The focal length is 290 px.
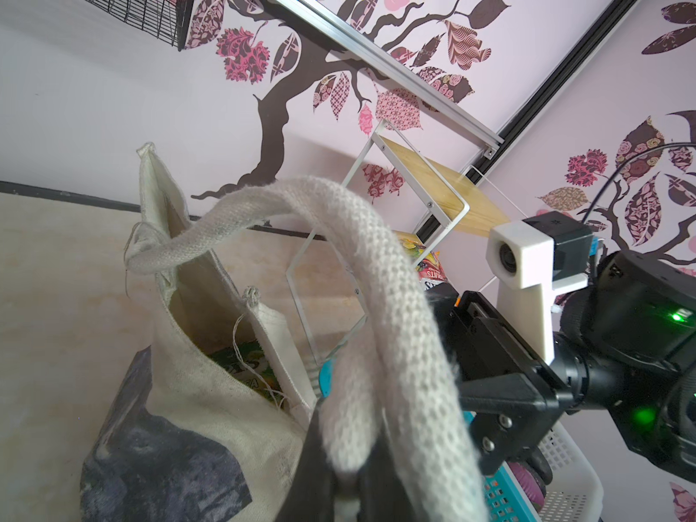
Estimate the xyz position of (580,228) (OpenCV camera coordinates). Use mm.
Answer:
(132, -17, 168)

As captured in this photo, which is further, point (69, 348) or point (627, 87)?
point (627, 87)

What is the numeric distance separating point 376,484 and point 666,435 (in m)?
0.271

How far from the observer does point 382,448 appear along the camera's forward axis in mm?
71

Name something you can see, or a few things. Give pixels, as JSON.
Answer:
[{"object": "cream strap handle", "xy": [371, 252]}]

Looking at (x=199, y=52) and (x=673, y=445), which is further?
(x=199, y=52)

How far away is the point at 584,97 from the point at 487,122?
0.217 metres

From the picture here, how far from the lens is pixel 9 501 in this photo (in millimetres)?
263

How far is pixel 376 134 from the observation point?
0.461m

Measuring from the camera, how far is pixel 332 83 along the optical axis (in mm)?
568

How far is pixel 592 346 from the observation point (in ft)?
0.740

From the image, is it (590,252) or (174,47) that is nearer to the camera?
(590,252)

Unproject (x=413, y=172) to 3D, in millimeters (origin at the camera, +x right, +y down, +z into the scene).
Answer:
(92, -118, 410)

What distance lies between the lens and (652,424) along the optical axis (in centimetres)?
21.8

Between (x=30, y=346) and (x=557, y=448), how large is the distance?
886 millimetres

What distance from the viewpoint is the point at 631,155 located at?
2.145 ft

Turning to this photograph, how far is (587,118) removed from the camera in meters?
0.718

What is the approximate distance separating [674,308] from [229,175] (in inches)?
25.79
